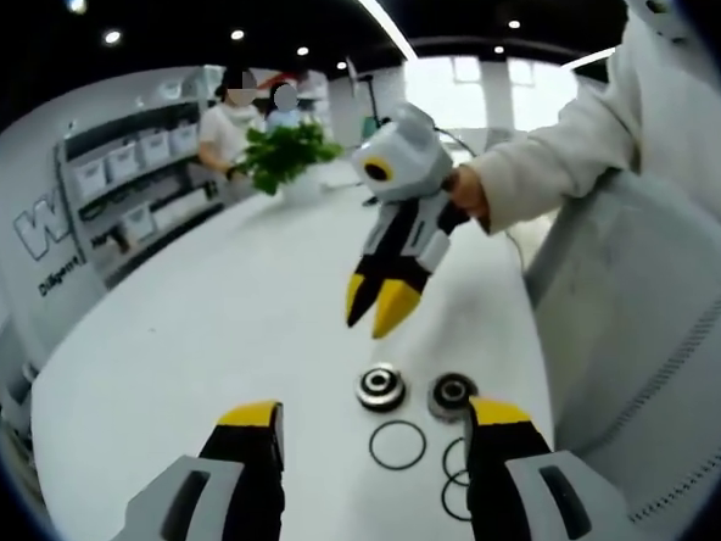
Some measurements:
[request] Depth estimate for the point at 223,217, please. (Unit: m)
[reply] From where the picture was taken, the point at 223,217 is about 1.048 m away.
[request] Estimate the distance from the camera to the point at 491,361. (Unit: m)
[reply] Relative to the camera, the point at 491,361 sits at a depth of 0.211 m.
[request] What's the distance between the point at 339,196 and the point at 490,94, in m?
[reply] The segment joining the point at 339,196 and the point at 490,94 has a length of 4.922 m.
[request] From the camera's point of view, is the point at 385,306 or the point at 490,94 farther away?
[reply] Of the point at 490,94 and the point at 385,306, the more remote from the camera is the point at 490,94.
